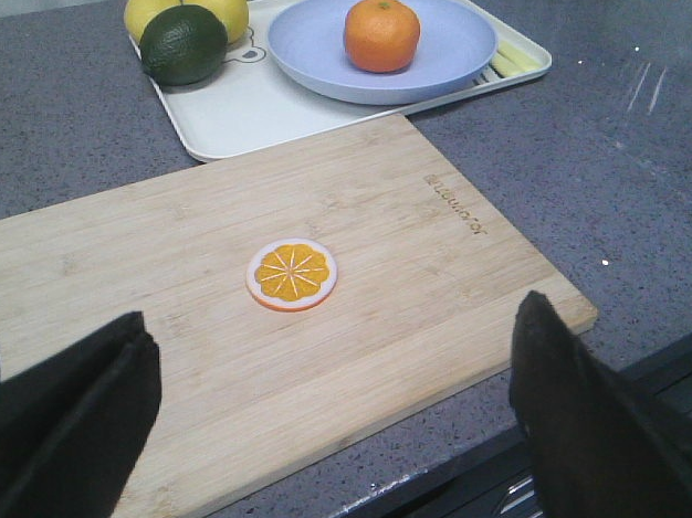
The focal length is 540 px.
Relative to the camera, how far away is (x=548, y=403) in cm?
9.2

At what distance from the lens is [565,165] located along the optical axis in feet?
1.447

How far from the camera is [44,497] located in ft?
0.231

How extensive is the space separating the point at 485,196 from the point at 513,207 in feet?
0.073

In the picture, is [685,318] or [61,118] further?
[61,118]

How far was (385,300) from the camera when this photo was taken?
0.334 meters

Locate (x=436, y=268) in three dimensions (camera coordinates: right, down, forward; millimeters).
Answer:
(58, 6, 351)

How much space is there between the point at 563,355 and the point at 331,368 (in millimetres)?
223

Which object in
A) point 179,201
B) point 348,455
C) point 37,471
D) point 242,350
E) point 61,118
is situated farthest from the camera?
point 61,118

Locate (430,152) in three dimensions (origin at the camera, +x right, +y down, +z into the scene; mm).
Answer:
(68, -85, 431)

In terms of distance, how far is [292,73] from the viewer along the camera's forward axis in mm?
486

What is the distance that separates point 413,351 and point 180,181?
0.707 ft

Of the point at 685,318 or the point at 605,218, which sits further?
the point at 605,218

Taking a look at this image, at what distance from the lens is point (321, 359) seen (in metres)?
0.307

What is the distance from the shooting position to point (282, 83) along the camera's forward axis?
1.714 feet

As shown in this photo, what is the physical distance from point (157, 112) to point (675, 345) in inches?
17.42

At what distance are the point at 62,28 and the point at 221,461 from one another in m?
0.542

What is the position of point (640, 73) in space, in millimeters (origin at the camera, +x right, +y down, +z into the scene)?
(296, -187, 541)

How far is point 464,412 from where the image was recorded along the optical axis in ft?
0.992

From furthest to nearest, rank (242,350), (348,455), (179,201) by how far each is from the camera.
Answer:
(179,201) > (242,350) > (348,455)

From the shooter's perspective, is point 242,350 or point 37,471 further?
point 242,350

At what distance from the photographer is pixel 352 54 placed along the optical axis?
20.02 inches

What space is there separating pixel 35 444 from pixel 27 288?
0.304 meters
